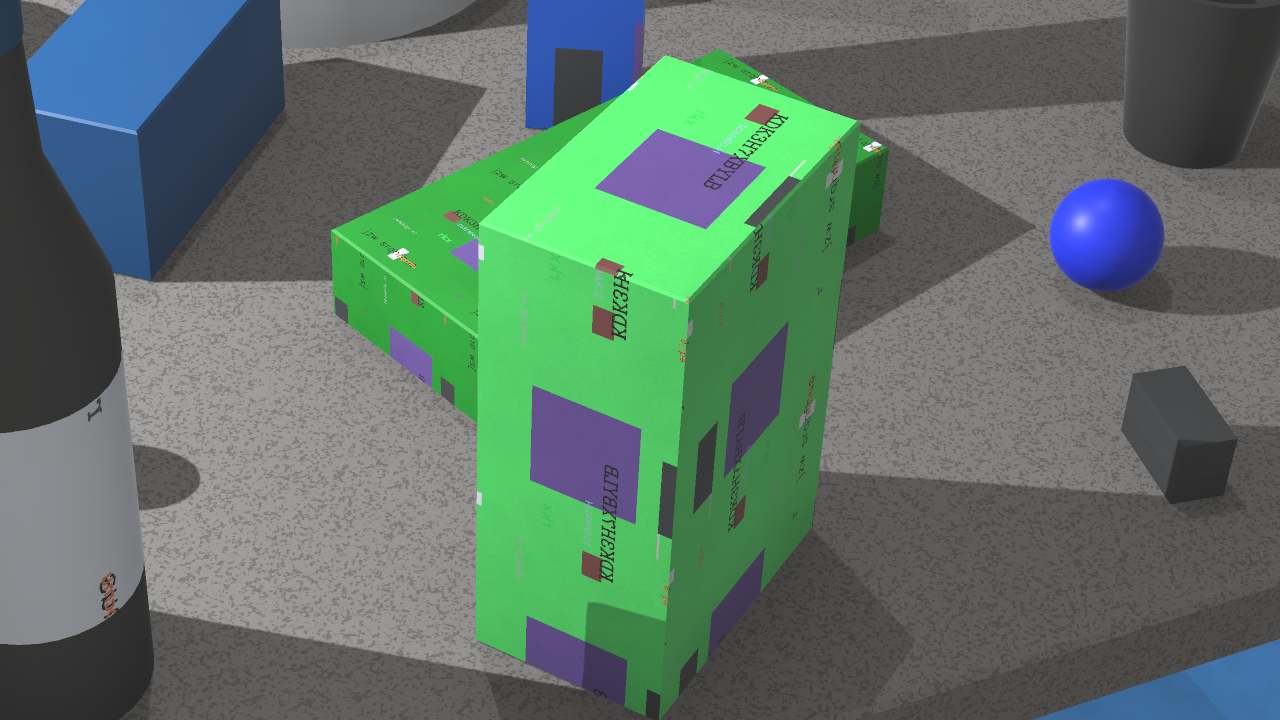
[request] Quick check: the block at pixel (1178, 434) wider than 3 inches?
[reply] no
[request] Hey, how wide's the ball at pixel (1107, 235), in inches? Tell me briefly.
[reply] It measures about 1.5 inches.
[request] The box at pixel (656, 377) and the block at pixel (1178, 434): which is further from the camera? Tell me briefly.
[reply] Looks like the block.
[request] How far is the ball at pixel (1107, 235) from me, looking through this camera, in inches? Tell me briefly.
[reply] The ball at pixel (1107, 235) sits about 34.4 inches away.
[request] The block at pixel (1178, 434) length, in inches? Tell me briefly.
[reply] I'd say 1.9 inches.
